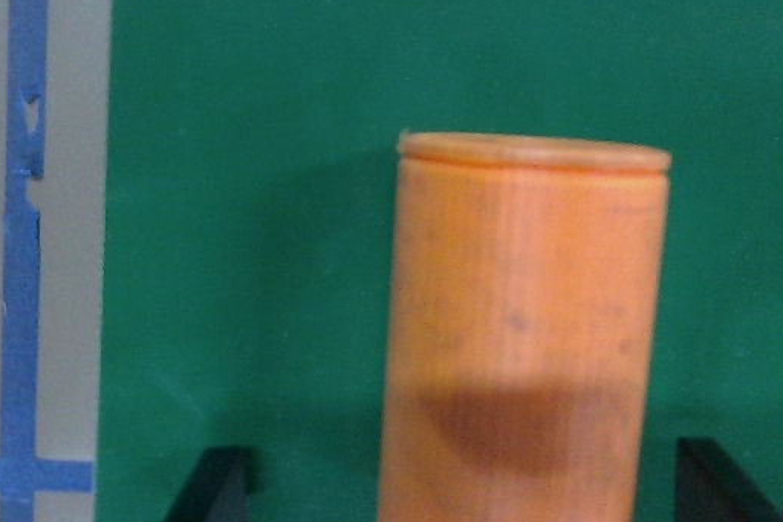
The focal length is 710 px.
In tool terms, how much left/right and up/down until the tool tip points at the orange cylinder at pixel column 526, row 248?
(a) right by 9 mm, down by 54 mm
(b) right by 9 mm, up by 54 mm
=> b
